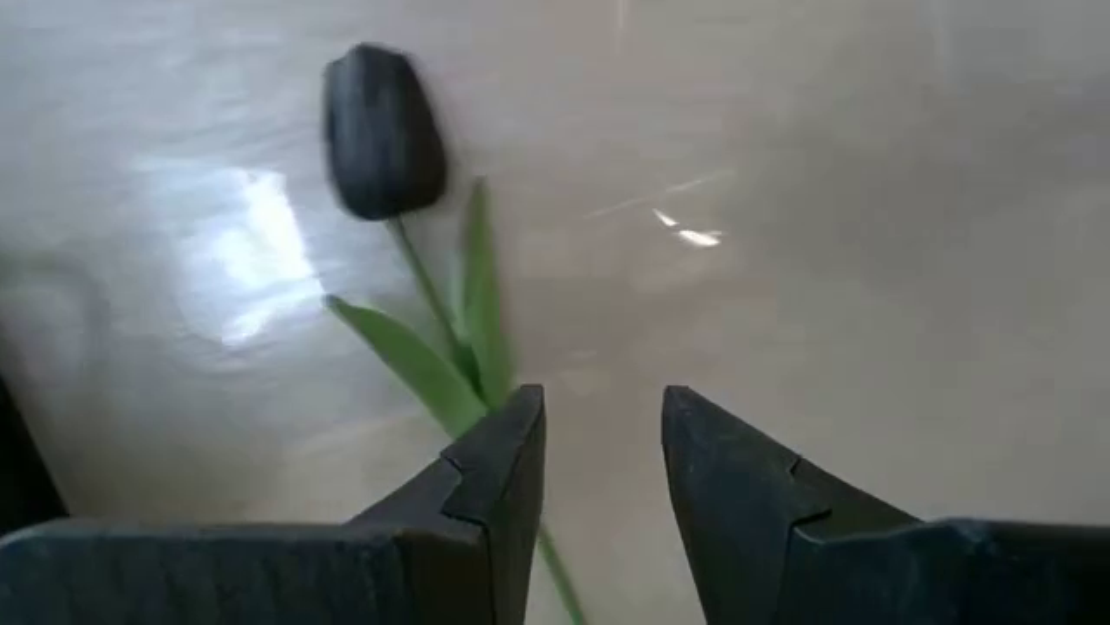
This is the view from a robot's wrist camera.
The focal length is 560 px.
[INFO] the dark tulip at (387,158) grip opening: 0.032m
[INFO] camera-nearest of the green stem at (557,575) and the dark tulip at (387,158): the dark tulip
